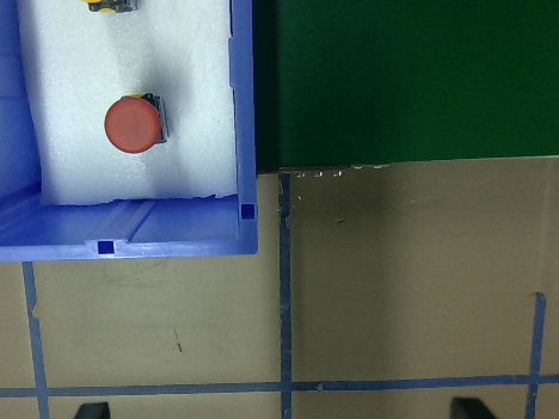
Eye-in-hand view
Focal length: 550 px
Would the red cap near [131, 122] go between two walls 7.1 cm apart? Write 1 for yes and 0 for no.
1
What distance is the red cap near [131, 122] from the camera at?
around 376 mm
